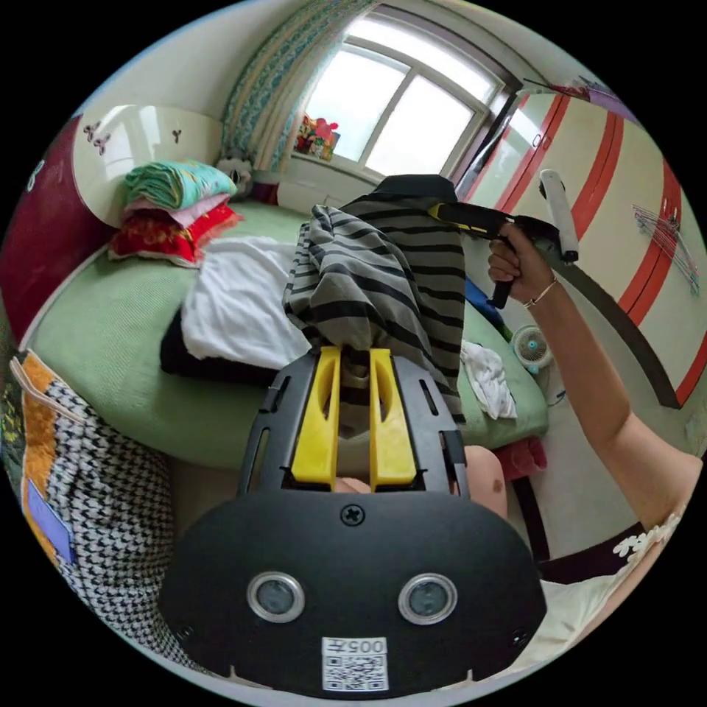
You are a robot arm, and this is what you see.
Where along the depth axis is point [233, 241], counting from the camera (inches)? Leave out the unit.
17.4
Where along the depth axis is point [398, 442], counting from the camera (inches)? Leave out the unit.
2.9
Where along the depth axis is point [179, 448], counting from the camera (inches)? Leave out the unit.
11.6
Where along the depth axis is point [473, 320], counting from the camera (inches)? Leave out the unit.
49.8
